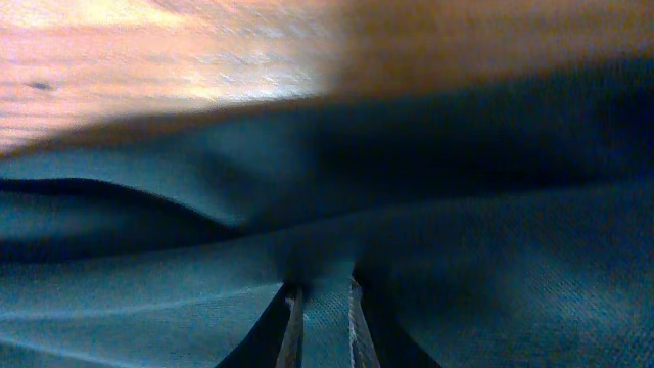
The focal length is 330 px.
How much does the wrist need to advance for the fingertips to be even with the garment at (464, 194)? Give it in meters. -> 0.013 m.
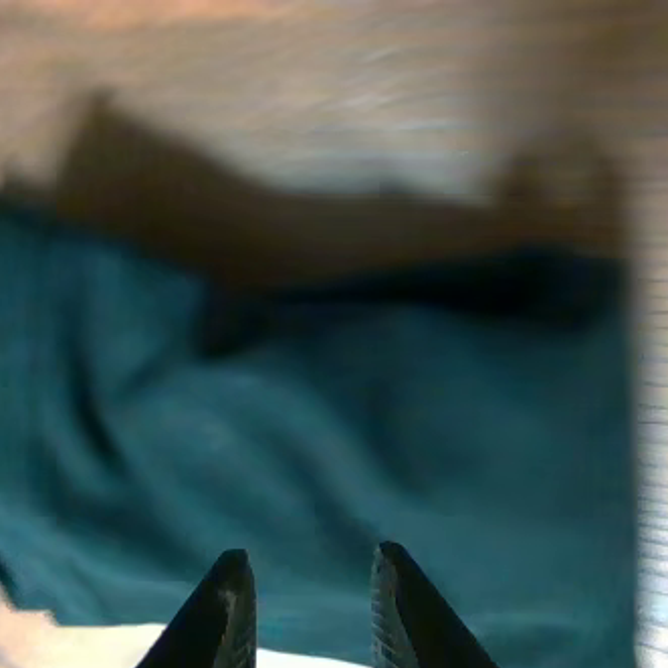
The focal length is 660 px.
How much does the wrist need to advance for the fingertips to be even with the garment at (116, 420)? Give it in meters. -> 0.083 m.
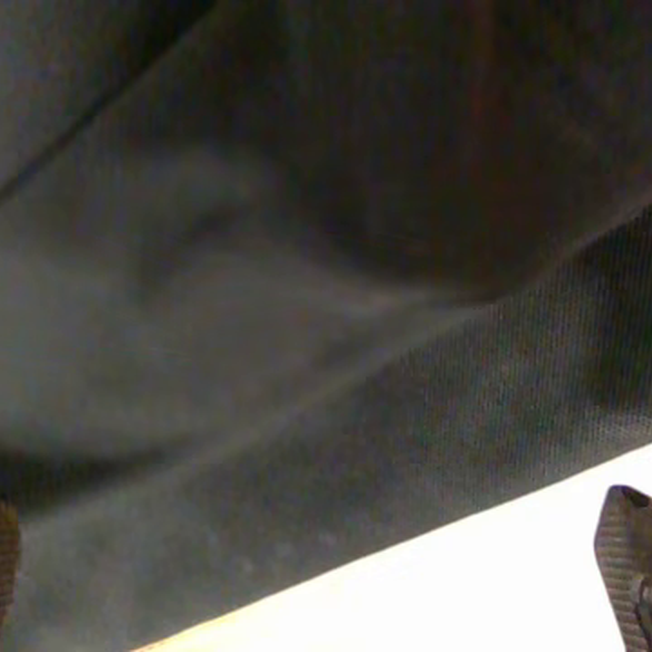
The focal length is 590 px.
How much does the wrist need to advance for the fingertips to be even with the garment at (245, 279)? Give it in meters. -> 0.053 m.
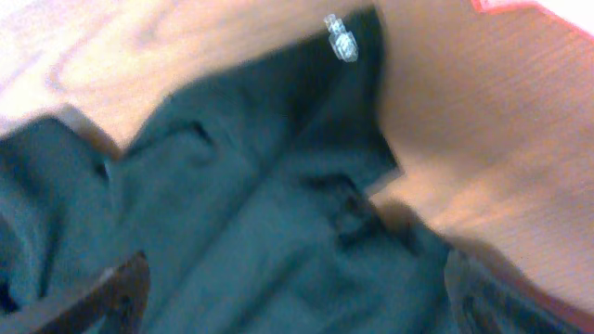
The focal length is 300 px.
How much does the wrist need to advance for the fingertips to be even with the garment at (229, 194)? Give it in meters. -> 0.140 m.
